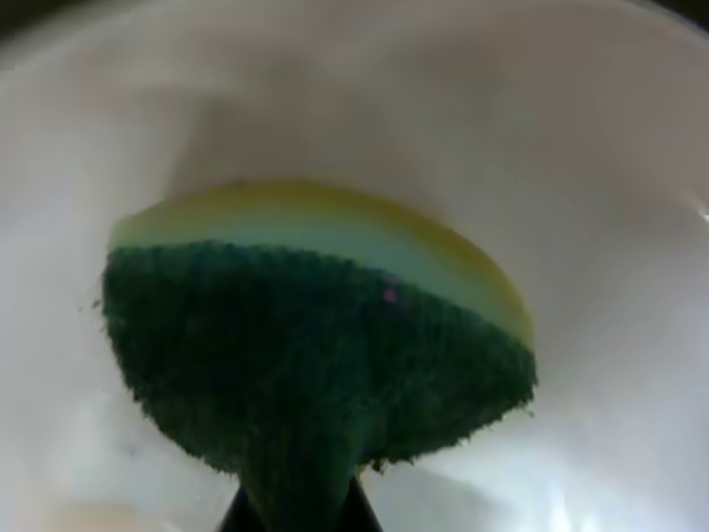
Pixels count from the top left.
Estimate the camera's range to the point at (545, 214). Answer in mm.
109 mm

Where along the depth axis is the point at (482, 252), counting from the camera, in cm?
10.7 cm

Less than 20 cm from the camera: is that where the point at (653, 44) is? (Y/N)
Y

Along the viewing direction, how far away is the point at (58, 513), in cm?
9.8 cm

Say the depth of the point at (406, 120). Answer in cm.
9.8 cm

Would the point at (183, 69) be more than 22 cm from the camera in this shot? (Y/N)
N

